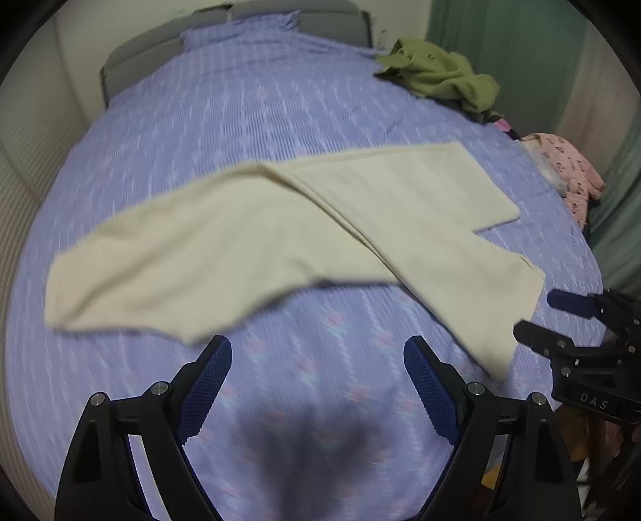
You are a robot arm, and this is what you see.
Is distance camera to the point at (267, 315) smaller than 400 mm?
yes
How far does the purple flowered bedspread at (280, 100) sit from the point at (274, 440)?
~691 mm
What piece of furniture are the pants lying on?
A bed
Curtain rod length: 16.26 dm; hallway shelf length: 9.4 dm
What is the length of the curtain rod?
The curtain rod is 16.26 dm long.
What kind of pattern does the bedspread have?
The bedspread has thin stripes with small, faint flowers.
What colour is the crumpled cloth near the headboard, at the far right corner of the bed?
The crumpled cloth is olive green.
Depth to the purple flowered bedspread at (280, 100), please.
~515 mm
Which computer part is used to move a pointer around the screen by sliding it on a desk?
A mouse
